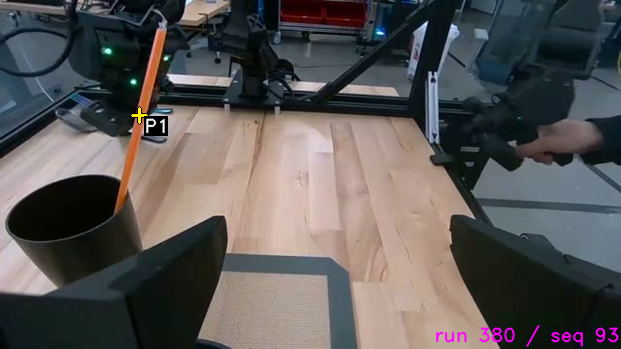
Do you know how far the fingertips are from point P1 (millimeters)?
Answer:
186 mm
